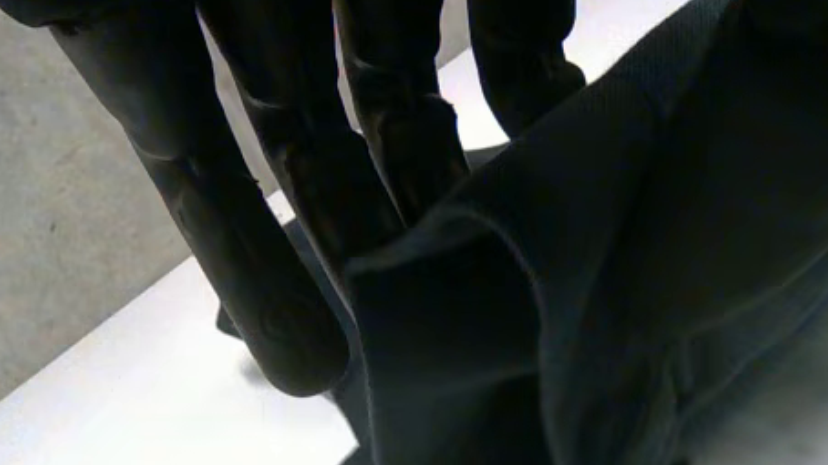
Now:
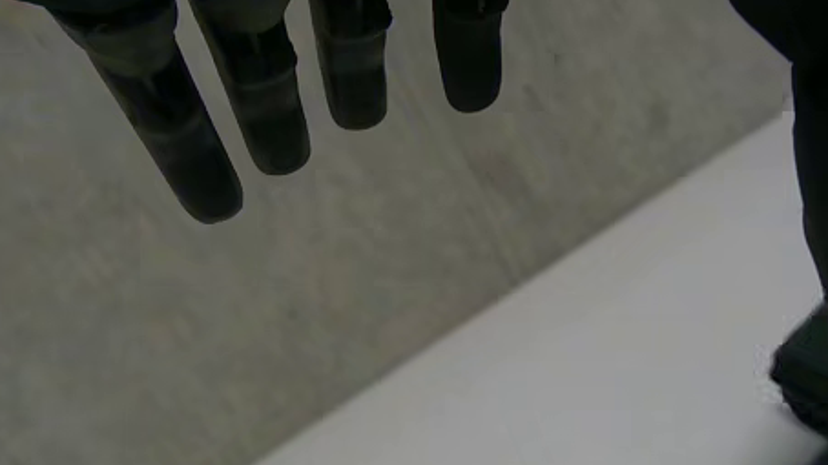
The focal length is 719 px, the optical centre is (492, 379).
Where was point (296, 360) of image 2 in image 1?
[64, 271]
